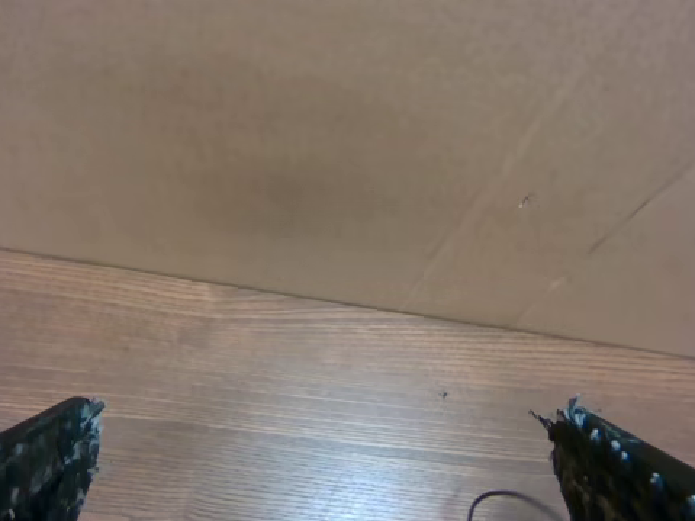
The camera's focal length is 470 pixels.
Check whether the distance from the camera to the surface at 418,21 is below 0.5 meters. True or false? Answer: true
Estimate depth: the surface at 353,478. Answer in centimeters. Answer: 48.8 centimeters
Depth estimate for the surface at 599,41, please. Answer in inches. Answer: 11.6 inches
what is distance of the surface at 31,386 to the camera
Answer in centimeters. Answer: 46.9 centimeters
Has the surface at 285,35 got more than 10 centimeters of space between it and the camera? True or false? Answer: true
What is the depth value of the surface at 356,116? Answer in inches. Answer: 14.0 inches
